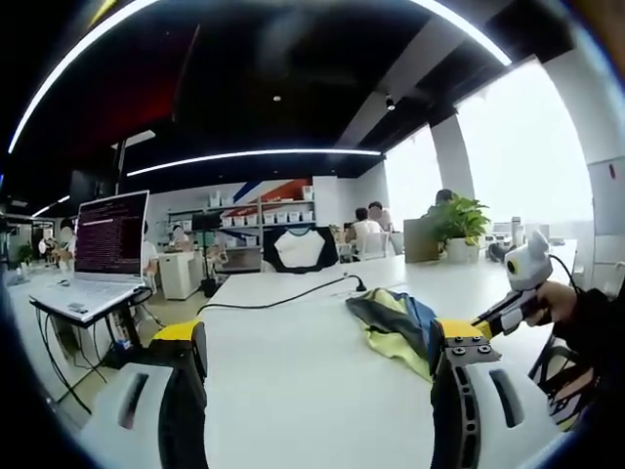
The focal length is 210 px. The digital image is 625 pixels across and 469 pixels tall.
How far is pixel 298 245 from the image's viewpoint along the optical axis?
1320 millimetres

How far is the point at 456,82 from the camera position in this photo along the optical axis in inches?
68.84

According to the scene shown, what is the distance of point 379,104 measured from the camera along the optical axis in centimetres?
254.1

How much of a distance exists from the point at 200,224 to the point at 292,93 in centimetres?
281.2

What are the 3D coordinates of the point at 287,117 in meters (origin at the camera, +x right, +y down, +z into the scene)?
(-0.560, -1.981, 3.137)

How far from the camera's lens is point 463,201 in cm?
88.0

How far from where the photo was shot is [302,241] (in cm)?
133.8

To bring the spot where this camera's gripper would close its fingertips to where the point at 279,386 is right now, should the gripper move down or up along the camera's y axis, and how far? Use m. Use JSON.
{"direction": "down", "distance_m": 0.173}

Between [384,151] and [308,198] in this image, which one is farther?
[308,198]

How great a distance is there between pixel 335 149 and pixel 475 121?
8.976ft

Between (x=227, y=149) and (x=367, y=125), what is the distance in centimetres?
295.8

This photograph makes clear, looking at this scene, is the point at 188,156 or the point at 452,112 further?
the point at 188,156

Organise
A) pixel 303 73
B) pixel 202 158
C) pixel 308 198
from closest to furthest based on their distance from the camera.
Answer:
pixel 303 73 → pixel 202 158 → pixel 308 198

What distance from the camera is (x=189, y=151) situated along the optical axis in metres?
3.651

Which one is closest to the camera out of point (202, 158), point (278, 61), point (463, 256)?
point (463, 256)

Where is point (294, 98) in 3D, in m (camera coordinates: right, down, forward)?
(-0.384, -2.017, 2.606)

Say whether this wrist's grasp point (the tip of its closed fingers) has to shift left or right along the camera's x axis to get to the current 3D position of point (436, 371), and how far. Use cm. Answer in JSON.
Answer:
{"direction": "right", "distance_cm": 6.1}

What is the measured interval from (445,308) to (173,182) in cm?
657.6

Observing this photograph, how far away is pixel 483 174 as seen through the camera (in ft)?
6.501

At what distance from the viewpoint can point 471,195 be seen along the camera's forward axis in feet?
7.268

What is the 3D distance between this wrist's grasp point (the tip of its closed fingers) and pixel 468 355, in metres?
0.094

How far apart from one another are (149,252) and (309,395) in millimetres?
2448

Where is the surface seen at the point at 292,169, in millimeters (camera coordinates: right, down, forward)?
(-748, -1707, 5391)

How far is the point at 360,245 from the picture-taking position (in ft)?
9.978

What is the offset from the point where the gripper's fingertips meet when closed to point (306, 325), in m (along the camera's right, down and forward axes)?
(-0.030, 0.170, 0.324)

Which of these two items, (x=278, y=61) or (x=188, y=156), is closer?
(x=278, y=61)

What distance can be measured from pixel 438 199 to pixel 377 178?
11.607 ft
